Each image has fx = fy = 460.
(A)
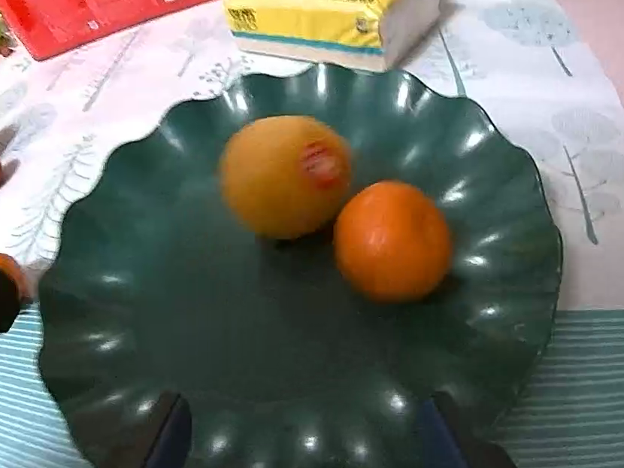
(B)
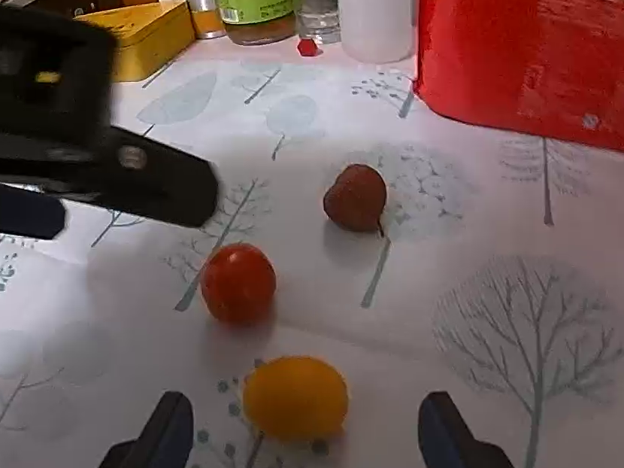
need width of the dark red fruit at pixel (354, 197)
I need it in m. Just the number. 0.030
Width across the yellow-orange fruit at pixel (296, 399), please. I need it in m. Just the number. 0.038
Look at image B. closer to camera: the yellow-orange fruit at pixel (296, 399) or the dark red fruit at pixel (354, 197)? yellow-orange fruit
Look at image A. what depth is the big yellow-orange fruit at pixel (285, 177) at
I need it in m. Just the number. 0.180
